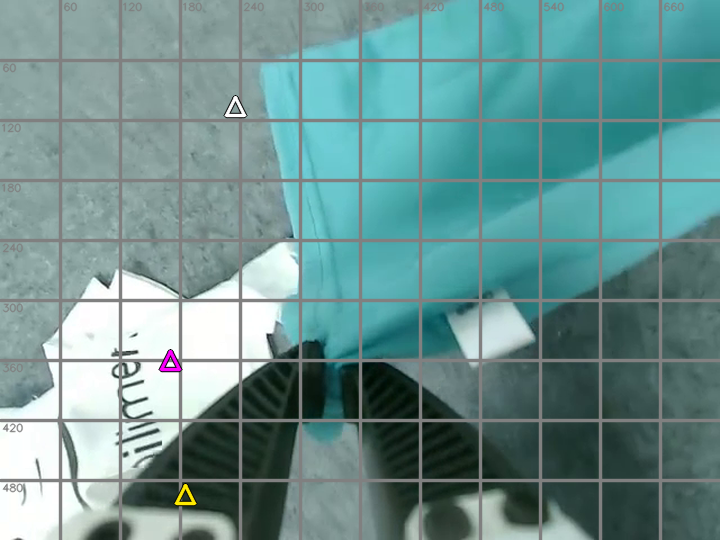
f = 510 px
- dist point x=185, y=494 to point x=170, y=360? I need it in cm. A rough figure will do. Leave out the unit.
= 21
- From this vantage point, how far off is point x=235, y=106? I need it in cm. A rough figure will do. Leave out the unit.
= 30
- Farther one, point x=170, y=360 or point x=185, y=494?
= point x=170, y=360
